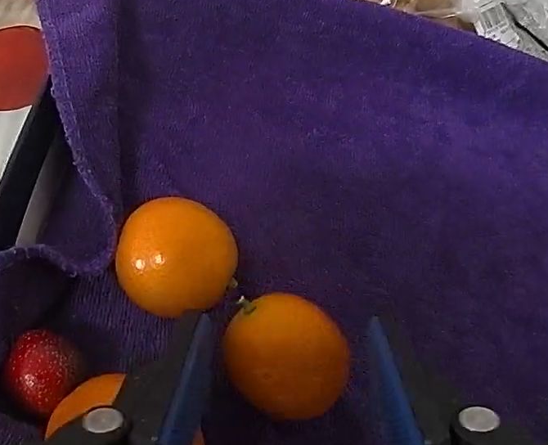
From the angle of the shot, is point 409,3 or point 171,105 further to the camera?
point 409,3

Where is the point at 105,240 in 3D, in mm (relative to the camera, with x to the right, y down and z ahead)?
(-49, 6, 140)

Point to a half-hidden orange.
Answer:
[90,398]

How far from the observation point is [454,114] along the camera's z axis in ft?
0.731

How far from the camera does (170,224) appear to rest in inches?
5.14

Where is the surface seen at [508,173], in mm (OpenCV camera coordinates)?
(108, -22, 214)

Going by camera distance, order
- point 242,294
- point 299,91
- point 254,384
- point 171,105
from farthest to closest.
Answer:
point 299,91, point 171,105, point 242,294, point 254,384

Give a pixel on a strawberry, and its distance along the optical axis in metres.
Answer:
(42,371), 0.110 metres

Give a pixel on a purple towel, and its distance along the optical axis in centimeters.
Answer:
[380,153], 20.0 centimeters

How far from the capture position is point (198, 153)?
0.582ft

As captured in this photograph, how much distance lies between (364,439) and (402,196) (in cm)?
9.4

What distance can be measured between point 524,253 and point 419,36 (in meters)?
0.105

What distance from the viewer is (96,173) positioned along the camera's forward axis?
0.469 feet

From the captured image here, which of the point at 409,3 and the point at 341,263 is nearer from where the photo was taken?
the point at 341,263

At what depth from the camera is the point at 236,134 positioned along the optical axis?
0.610ft

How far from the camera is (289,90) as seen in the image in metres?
0.202

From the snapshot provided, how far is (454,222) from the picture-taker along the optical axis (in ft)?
0.626

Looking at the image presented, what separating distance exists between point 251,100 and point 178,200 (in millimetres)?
75

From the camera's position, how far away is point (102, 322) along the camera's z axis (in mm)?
137

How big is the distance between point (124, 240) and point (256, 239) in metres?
0.049
